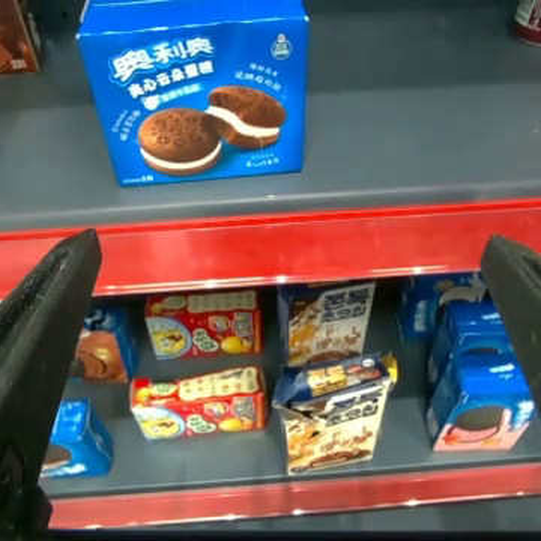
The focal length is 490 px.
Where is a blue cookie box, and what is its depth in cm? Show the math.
Location: (196, 92)
Edges: (93, 93), (305, 93)
Size in pixels = 305 - 93 = 212 px
Physical size ≈ 10.8 cm
Depth = focal length × physical size / size in pixels = 490 × 10.8 / 212 = 25.0 cm
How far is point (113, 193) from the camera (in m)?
0.289
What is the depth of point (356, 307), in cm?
58.9
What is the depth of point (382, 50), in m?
0.420
